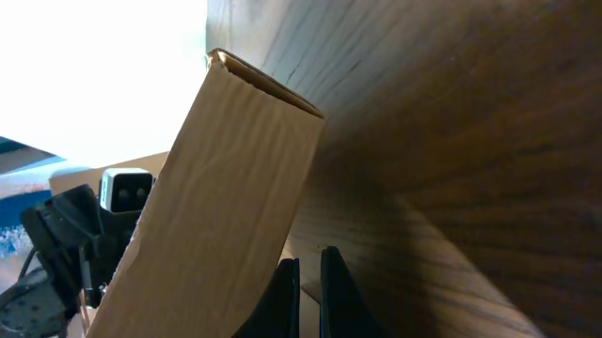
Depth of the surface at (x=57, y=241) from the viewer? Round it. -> I'd say 33 cm.
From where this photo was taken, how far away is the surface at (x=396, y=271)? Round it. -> Looks like 11 cm.
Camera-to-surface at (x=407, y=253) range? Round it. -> Roughly 10 cm.
